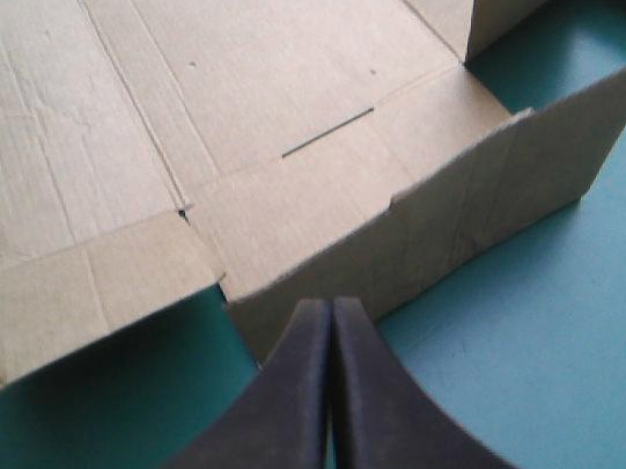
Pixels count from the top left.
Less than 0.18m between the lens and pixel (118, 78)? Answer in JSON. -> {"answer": false}
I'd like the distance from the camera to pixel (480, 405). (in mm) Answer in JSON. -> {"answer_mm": 246}
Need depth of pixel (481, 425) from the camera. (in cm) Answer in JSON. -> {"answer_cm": 24.3}
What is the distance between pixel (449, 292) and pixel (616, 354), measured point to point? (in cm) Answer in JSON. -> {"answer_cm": 7.3}
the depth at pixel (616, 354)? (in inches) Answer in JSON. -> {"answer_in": 9.7}
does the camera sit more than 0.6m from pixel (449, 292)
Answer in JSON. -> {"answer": false}
